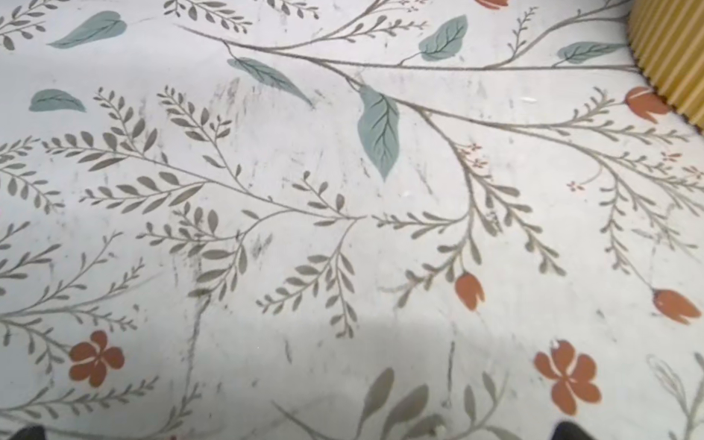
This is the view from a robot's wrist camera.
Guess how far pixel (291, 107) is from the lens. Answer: Approximately 0.18 m
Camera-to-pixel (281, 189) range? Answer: Approximately 0.17 m
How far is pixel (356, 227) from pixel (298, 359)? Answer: Approximately 0.04 m
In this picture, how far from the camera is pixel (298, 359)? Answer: Approximately 0.14 m
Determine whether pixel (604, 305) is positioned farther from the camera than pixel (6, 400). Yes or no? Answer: Yes
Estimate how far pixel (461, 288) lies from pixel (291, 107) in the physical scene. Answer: Approximately 0.08 m
